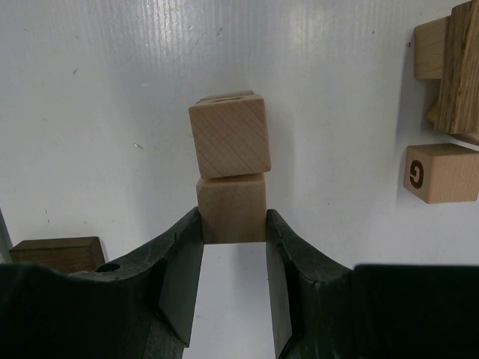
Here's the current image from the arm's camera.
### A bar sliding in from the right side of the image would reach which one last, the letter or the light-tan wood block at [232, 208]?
The light-tan wood block

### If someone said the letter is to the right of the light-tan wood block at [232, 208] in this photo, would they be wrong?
No

